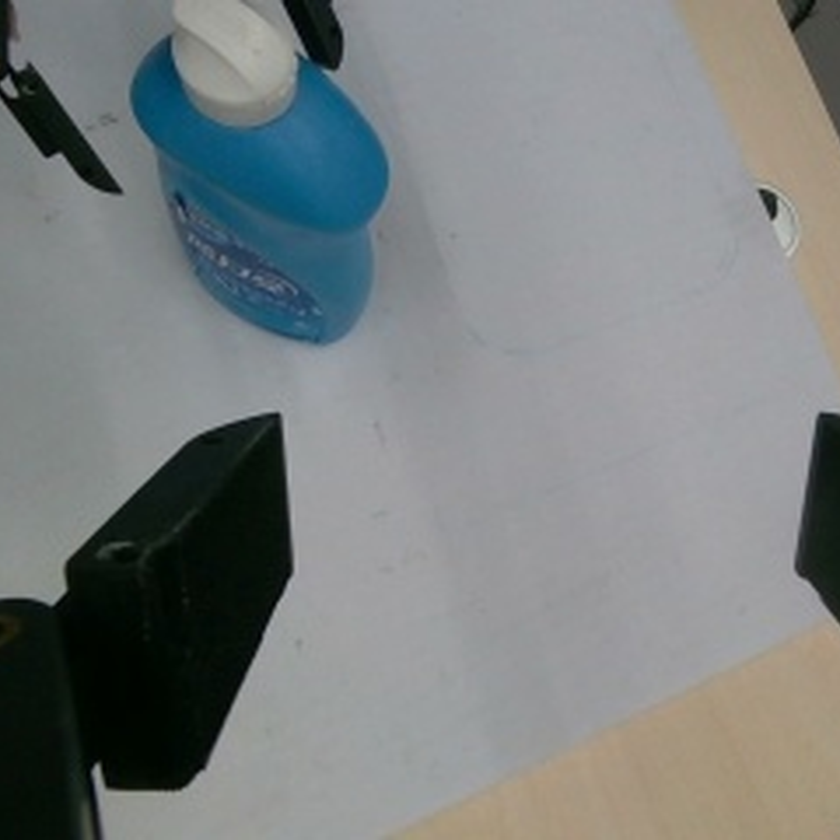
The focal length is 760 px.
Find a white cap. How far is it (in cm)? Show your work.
Position in the image: (232, 50)
Endpoints: (176, 63), (295, 63)
Size in the image = 295 - 176 = 119 px
Actual size ~ 3.2 cm
Depth = focal length * actual size / size in the image = 760 * 3.2 / 119 = 20.4 cm
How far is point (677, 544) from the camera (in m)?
0.41
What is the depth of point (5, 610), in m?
0.07
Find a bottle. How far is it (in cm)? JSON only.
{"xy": [271, 166], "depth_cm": 23.2}
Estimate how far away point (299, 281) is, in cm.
30.0
